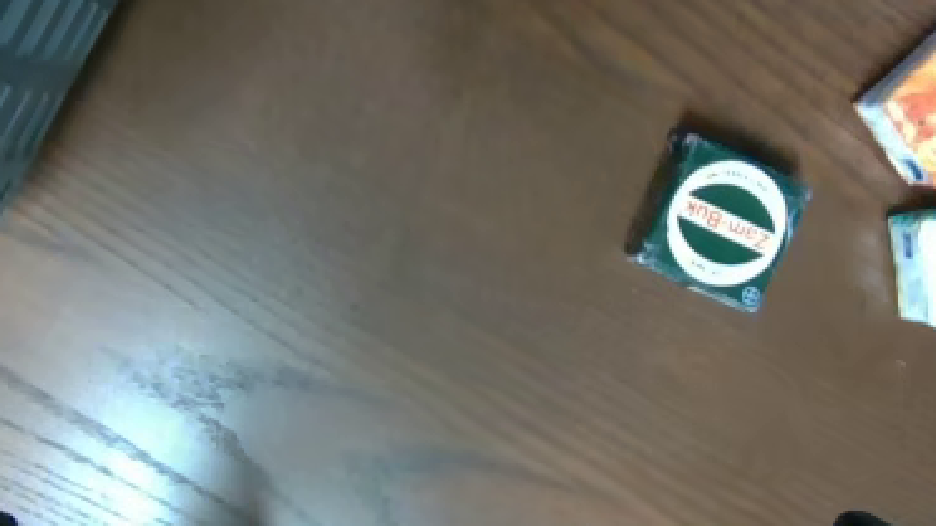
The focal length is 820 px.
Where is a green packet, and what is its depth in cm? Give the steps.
Location: (725, 212)
Edges: (690, 288), (747, 159)
Span in pixels = √((747 - 690)² + (288 - 159)²) = 141 px
Actual span ≈ 6.2 cm
Depth = focal length · actual span / span in pixels = 820 · 6.2 / 141 = 36.1 cm
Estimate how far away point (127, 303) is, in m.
0.370
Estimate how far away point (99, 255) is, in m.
0.367
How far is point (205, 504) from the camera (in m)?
0.385
